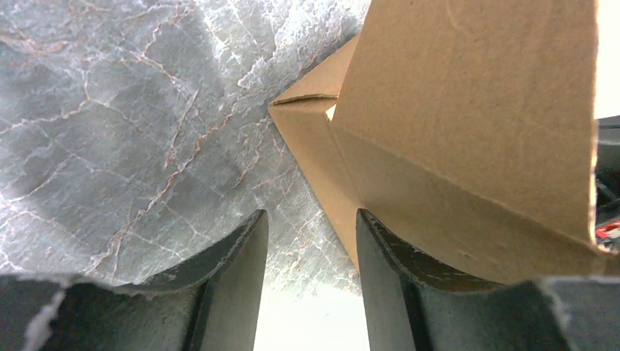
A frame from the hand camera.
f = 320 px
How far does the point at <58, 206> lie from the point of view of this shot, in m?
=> About 0.108 m.
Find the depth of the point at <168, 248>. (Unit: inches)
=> About 5.4 in.
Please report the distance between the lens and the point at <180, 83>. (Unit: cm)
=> About 13.1 cm.
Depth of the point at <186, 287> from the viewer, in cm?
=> About 6.3 cm.
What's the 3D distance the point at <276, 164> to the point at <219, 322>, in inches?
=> About 4.2 in.
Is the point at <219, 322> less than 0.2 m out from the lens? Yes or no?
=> Yes.
